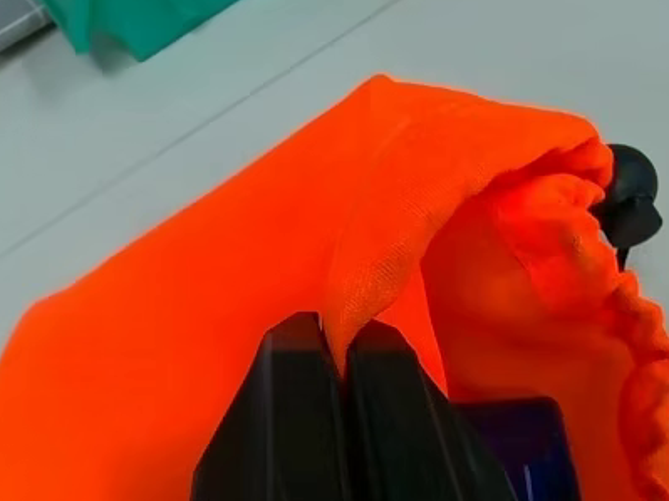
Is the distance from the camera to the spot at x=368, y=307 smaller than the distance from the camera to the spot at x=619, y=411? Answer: Yep.
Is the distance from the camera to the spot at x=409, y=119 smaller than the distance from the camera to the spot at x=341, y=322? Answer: Nope.
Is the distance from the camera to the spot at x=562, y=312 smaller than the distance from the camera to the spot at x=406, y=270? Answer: Nope.
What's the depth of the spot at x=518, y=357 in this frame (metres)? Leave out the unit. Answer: 0.121
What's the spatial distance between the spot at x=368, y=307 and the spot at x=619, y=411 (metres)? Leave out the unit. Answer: 0.054
